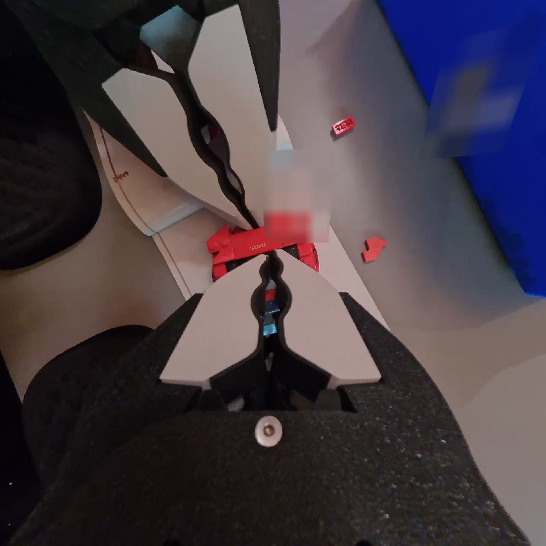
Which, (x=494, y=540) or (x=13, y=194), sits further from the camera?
(x=13, y=194)

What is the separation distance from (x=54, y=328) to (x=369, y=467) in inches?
9.64

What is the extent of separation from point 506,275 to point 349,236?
11.6 cm

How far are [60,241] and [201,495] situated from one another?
218 mm

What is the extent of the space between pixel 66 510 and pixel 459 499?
6.9cm

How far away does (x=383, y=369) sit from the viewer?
0.218 ft

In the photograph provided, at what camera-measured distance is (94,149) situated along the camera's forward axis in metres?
0.189

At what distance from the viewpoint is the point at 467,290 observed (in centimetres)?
16.9

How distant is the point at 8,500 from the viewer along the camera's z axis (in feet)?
0.550

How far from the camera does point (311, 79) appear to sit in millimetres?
179

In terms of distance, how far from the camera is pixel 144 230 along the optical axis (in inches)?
6.66

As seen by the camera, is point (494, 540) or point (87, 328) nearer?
point (494, 540)

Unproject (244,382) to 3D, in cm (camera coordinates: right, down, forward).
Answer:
(-0.9, 3.4, 7.2)

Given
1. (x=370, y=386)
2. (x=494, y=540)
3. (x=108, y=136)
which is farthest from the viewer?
(x=108, y=136)

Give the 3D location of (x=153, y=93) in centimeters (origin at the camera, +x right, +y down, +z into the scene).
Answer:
(-5.0, -7.5, 9.5)

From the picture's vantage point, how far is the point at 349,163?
0.176 metres

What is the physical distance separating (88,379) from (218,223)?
14.8cm

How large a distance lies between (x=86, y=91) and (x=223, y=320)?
0.110 meters

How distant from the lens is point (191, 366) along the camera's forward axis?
0.220 ft

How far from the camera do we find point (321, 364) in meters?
0.067

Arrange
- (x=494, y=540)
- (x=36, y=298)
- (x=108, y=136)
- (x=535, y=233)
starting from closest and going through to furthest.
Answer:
(x=494, y=540)
(x=535, y=233)
(x=108, y=136)
(x=36, y=298)

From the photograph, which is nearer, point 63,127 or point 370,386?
point 370,386

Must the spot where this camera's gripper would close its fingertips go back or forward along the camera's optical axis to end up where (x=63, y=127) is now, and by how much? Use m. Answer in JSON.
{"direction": "forward", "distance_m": 0.035}

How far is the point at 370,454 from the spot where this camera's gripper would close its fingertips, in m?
0.110

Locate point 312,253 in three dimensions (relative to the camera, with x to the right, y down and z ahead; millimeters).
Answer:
(26, -12, 149)

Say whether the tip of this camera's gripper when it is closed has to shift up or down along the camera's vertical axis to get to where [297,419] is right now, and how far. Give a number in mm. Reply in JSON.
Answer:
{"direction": "down", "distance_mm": 43}

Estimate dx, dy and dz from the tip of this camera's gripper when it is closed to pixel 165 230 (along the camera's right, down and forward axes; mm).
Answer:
(-85, -24, 39)
